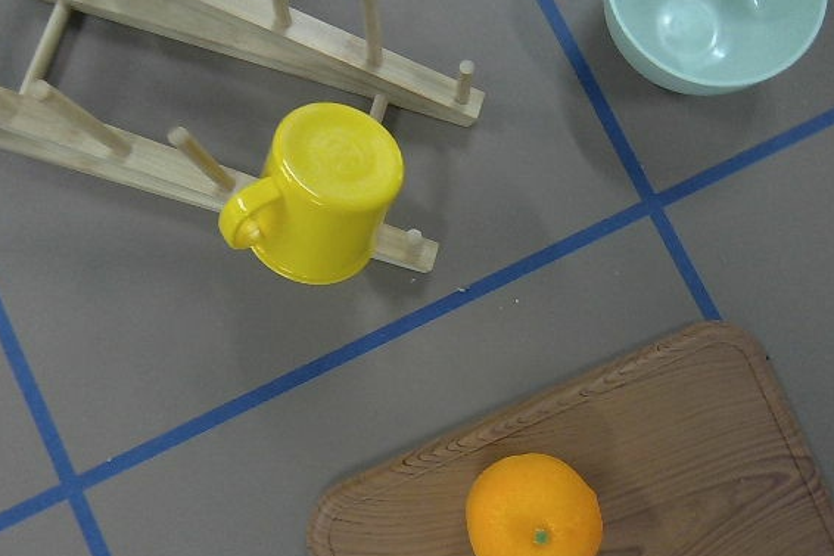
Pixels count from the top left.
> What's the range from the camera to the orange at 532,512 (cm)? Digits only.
34.3
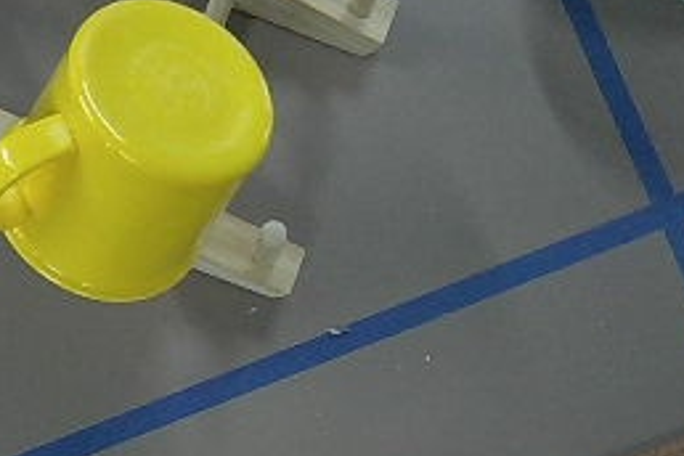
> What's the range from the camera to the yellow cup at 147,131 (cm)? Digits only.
35.1
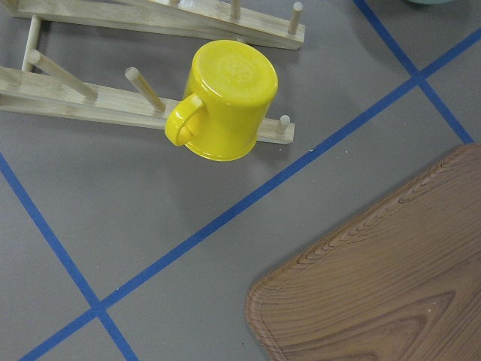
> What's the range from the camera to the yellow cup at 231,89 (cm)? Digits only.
24.6
